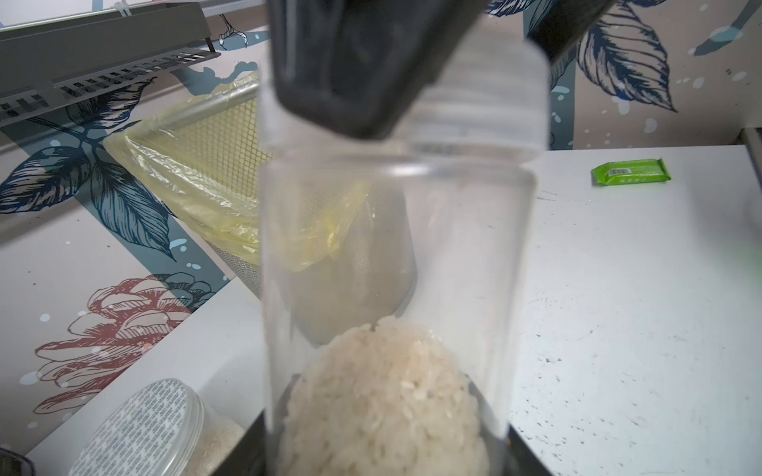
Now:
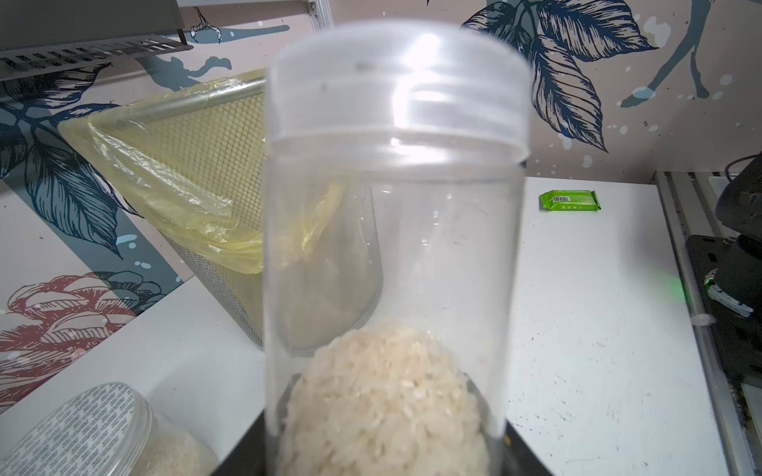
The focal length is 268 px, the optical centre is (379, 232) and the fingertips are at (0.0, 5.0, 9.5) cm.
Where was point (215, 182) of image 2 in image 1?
[244, 183]
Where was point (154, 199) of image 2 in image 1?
[189, 204]
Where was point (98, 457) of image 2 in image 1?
[158, 449]
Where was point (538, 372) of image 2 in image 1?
[600, 369]
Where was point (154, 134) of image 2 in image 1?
[183, 140]
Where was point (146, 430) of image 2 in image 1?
[199, 424]
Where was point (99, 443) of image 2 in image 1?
[158, 436]
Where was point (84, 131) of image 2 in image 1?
[122, 144]
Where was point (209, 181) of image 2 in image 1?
[238, 182]
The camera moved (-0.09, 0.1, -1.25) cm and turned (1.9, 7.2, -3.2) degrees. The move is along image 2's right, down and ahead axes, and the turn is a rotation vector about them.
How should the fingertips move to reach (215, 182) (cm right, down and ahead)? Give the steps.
In image 1: (244, 183)
Lens distortion: small
With the camera's turn undone = (244, 183) rotated by (-1.9, -7.2, 3.2) degrees = (203, 180)
Disparity in x = 203 - 215 = -12 px
Pixels from centre = 203 - 379 = -176 px
Depth = (focal length * move right - pixels from centre * move ahead) / disparity = (268 * (-0.09) - (-176) * (-1.25)) / (-12) = (-24.12 - 220) / (-12) = -244.12 / (-12) = 20.3 cm
Right of the camera ~ -12.4 cm
Down from the camera ~ -3.6 cm
Offset = (right, down, depth) - fingertips = (-12.4, -3.6, 20.3) - (0.0, 5.0, 9.5) = (-12.4, -8.6, 10.8) cm
Is that point where the fingertips would close? no
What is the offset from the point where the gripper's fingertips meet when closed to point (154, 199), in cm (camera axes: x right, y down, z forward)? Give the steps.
In image 1: (189, 204)
Lens distortion: small
With the camera's turn undone = (189, 204) rotated by (-1.9, -7.2, 3.2) degrees = (136, 198)
Disparity in x = 136 - 154 = -18 px
Pixels from centre = 136 - 379 = -243 px
Depth = (focal length * move right - pixels from centre * move ahead) / disparity = (268 * (-0.09) - (-243) * (-1.25)) / (-18) = (-24.12 - 303.75) / (-18) = -327.87 / (-18) = 18.2 cm
Right of the camera = (x - centre x) * depth / focal length = (154 - 379) * 18.2 / 268 = -15.3 cm
Down from the camera = (y - centre y) * depth / focal length = (199 - 232) * 18.2 / 268 = -2.2 cm
Offset = (right, down, depth) - fingertips = (-15.3, -2.2, 18.2) - (0.0, 5.0, 9.5) = (-15.3, -7.2, 8.7) cm
Is that point where the fingertips would close? no
